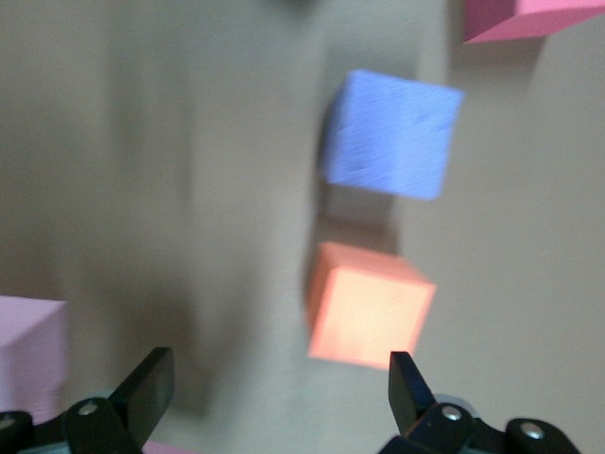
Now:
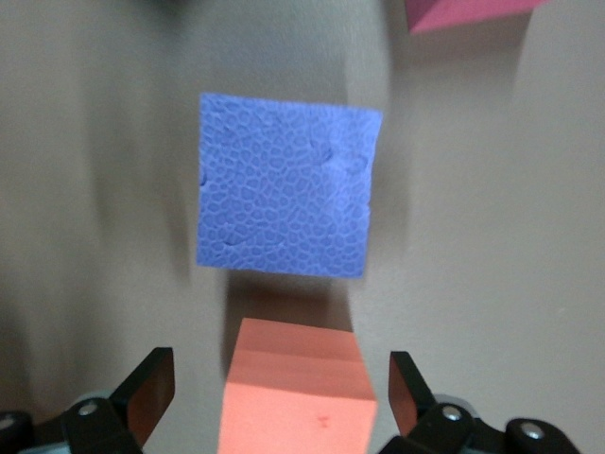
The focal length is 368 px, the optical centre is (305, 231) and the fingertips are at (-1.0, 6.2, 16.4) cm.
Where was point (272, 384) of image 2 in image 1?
[366, 270]
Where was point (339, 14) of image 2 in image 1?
[418, 26]
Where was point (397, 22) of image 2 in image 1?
[454, 35]
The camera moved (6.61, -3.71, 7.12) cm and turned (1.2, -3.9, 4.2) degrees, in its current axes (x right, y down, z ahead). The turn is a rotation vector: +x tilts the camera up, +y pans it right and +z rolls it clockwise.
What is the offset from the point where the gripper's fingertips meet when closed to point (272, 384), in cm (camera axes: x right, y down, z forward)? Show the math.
Same point in image 1: (366, 270)
Lens distortion: small
With the camera's turn undone = (366, 270) rotated by (-1.2, 3.9, -4.2) degrees = (395, 273)
Shift in x = 395 - 272 = 123 px
Pixels from centre = 395 - 305 = 90 px
Depth = (focal length × move right - pixels from centre × move ahead) / shift = (368 × 6.61 - 90 × 7.12) / 123 = (2432.48 - 640.8) / 123 = 1791.68 / 123 = 14.6 cm
Right of the camera = (x - centre x) × depth / focal length = (272 - 305) × 14.6 / 368 = -1.3 cm
Down from the camera = (y - centre y) × depth / focal length = (384 - 231) × 14.6 / 368 = 6.1 cm
From the fingertips = (right, down, depth) - fingertips = (-1.3, 6.1, 14.6) - (-1.0, 6.2, 16.4) = (-0.3, -0.1, -1.8) cm
If I closed now, would that point be between the fingertips? yes
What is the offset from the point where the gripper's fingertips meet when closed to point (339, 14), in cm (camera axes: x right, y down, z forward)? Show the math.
Same point in image 1: (418, 26)
Lens distortion: small
With the camera's turn undone = (418, 26) rotated by (-1.2, 3.9, -4.2) degrees = (429, 23)
Shift in x = 429 - 339 = 90 px
Pixels from centre = 429 - 305 = 124 px
Depth = (focal length × move right - pixels from centre × move ahead) / shift = (368 × 6.61 - 124 × 7.12) / 90 = (2432.48 - 882.88) / 90 = 1549.6 / 90 = 17.2 cm
Right of the camera = (x - centre x) × depth / focal length = (339 - 305) × 17.2 / 368 = 1.6 cm
Down from the camera = (y - centre y) × depth / focal length = (14 - 231) × 17.2 / 368 = -10.1 cm
From the fingertips = (right, down, depth) - fingertips = (1.6, -10.1, 17.2) - (-1.0, 6.2, 16.4) = (2.6, -16.3, 0.8) cm
If I closed now, would that point be between the fingertips? no
